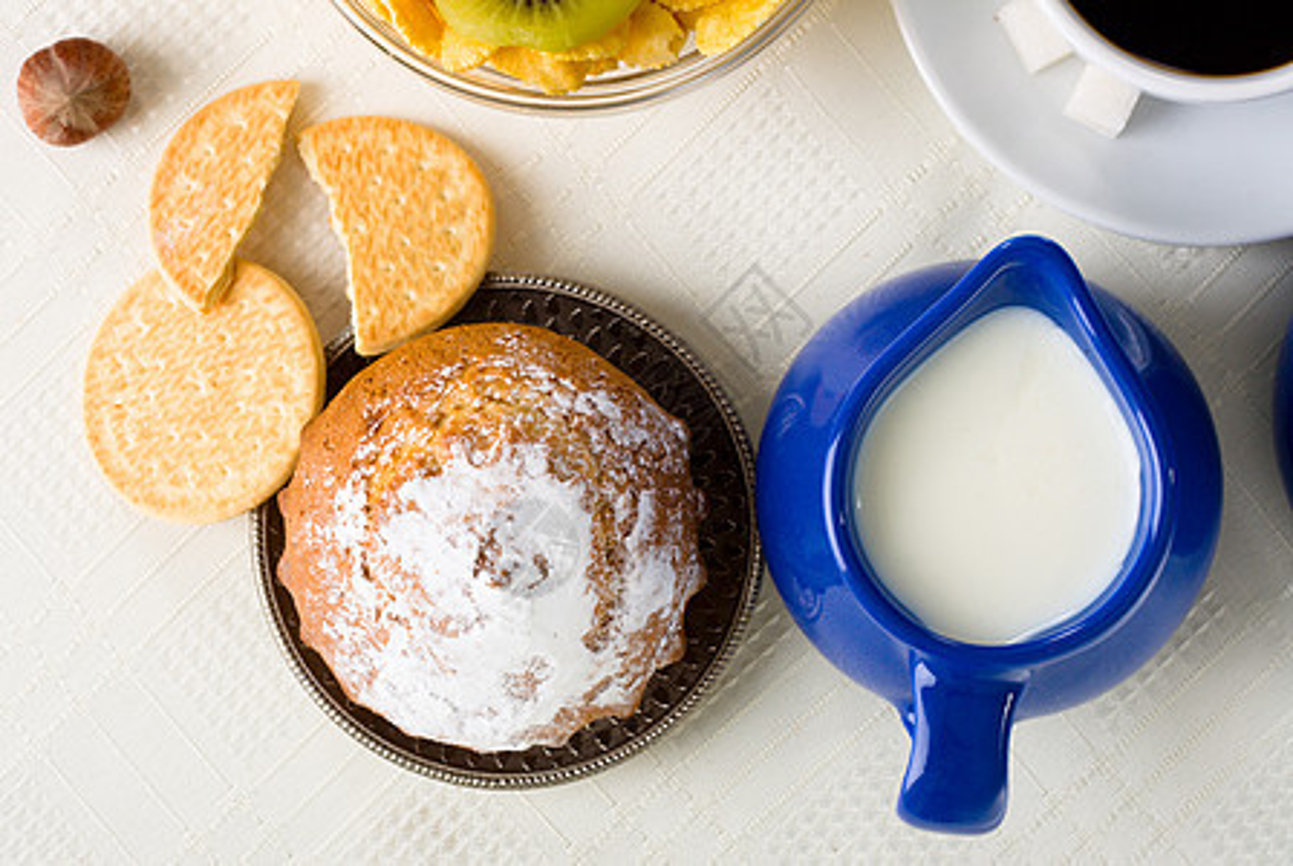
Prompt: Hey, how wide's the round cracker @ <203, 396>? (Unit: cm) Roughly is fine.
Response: 6

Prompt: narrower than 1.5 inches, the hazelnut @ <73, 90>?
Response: yes

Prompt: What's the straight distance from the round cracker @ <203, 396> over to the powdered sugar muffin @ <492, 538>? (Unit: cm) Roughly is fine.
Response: 9

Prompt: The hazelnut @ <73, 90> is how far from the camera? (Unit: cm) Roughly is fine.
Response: 54

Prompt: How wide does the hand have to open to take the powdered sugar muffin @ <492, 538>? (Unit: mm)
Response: 93

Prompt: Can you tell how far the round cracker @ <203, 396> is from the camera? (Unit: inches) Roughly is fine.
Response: 21

